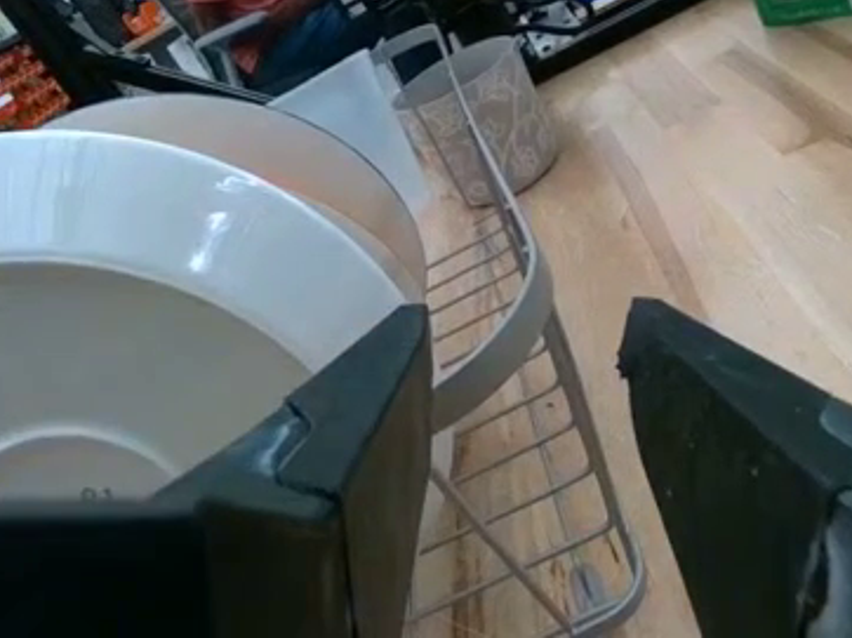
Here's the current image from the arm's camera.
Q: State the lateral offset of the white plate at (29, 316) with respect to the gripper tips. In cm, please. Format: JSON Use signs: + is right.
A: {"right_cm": -9.7}
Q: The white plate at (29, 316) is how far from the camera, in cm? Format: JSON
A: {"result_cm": 15.2}
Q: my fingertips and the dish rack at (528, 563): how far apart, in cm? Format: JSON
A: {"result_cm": 20.6}
